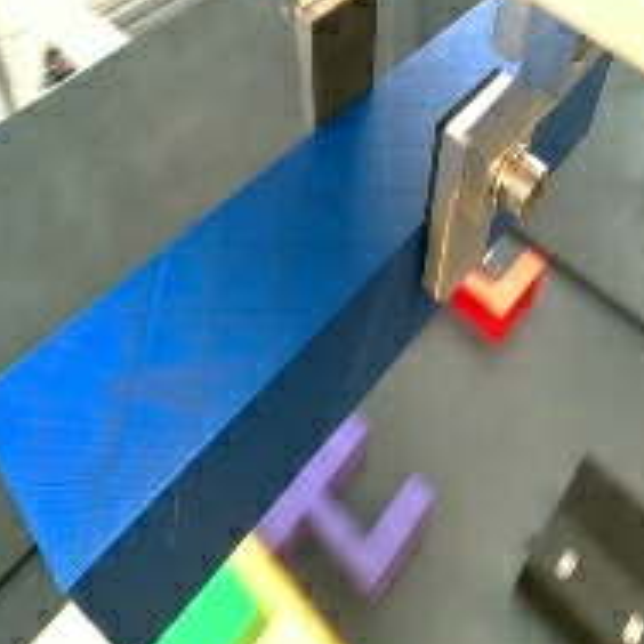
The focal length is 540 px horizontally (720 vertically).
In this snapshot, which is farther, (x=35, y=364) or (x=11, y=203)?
(x=11, y=203)

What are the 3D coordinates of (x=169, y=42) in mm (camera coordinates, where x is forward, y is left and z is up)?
(452, 127, 175)

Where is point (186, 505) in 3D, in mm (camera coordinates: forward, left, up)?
(111, 27, -28)

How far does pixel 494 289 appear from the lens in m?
0.47

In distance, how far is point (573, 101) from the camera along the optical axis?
0.18 meters

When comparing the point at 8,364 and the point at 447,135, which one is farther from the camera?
the point at 8,364

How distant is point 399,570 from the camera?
1.262 ft

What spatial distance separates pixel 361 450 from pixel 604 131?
31.8 centimetres

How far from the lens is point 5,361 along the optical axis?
0.40m

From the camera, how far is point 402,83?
169 millimetres

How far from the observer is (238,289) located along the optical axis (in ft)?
0.42

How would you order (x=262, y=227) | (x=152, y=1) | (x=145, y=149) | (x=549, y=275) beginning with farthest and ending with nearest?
(x=152, y=1) → (x=549, y=275) → (x=145, y=149) → (x=262, y=227)

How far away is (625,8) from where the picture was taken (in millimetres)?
59

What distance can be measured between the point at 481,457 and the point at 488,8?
29.2cm

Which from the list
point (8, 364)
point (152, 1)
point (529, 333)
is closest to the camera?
point (8, 364)

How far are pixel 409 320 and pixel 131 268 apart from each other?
337 mm

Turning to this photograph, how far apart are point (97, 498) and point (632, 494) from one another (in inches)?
14.62

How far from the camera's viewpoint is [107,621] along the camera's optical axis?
10.7 cm

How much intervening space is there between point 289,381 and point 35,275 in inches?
13.83

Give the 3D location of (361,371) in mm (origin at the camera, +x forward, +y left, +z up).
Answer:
(147, -11, -10)

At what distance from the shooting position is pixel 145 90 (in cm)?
44.4

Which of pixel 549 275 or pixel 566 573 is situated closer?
pixel 566 573

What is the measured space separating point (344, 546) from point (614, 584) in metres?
0.19
